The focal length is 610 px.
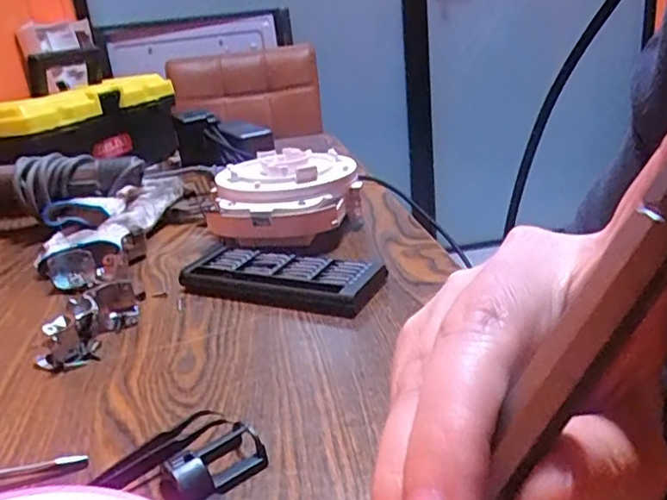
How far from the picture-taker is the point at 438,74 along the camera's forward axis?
6.903 feet

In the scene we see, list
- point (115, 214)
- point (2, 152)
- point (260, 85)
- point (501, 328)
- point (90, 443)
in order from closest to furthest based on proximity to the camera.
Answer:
1. point (501, 328)
2. point (90, 443)
3. point (115, 214)
4. point (2, 152)
5. point (260, 85)

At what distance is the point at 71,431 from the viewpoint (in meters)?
0.34

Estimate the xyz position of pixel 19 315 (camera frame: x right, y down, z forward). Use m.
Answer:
(-0.249, 0.052, 0.485)

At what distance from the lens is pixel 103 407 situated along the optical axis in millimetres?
357

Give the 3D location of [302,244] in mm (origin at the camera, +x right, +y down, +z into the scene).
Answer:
(-28, -5, 556)

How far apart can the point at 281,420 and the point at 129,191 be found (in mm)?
415

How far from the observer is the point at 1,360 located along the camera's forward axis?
1.384 feet

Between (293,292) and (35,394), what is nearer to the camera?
(35,394)

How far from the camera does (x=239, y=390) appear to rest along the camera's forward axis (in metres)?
0.36

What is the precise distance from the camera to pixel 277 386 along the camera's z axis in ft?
1.18

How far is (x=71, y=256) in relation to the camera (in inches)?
21.23

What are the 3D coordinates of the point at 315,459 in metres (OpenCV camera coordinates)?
(-0.009, 0.103, 0.301)

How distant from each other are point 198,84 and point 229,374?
1.14 metres

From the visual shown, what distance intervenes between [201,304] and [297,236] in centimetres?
11.6

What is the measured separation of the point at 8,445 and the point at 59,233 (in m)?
0.32

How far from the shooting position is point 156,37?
1556 millimetres

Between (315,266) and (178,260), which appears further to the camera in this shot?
(178,260)

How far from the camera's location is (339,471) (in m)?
0.29

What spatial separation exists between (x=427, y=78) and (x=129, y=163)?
1.63m

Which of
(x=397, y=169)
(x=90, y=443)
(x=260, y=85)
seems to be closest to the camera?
(x=90, y=443)

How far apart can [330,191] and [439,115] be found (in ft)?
5.77
